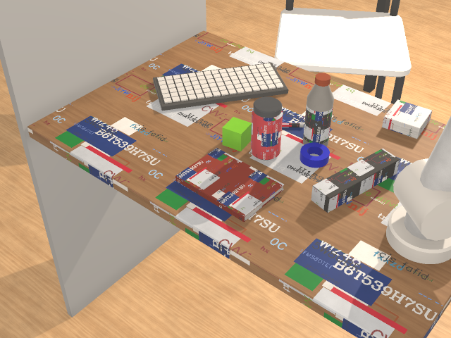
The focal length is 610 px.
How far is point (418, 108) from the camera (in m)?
1.35
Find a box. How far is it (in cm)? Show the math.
Position in the image: (406, 119)
Edge pixels: (387, 112), (426, 125)
Apparent span = sqrt((426 - 387)^2 + (125 - 112)^2) = 41 px
Actual span ≈ 8.4 cm
Distance from the camera = focal length * actual span / apparent span = 610 * 8.4 / 41 = 125.0 cm
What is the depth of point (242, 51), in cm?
161.1
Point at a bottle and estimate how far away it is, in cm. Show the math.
Position in the image: (318, 111)
Edge pixels: (315, 142), (323, 73)
Apparent span = sqrt((323 - 315)^2 + (142 - 73)^2) = 69 px
Actual span ≈ 14.7 cm
Distance from the camera = focal length * actual span / apparent span = 610 * 14.7 / 69 = 130.0 cm
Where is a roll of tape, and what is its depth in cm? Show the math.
Position in the image: (312, 159)
Edge pixels: (300, 155), (328, 155)
Apparent span = 328 - 300 = 28 px
Actual span ≈ 5.7 cm
Distance from the camera = focal length * actual span / apparent span = 610 * 5.7 / 28 = 124.2 cm
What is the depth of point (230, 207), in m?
1.13
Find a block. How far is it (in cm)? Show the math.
Position in the image: (236, 134)
Edge pixels: (222, 129), (250, 138)
Apparent span = sqrt((250 - 222)^2 + (138 - 129)^2) = 29 px
Actual span ≈ 6.4 cm
Distance from the camera = focal length * actual span / apparent span = 610 * 6.4 / 29 = 134.6 cm
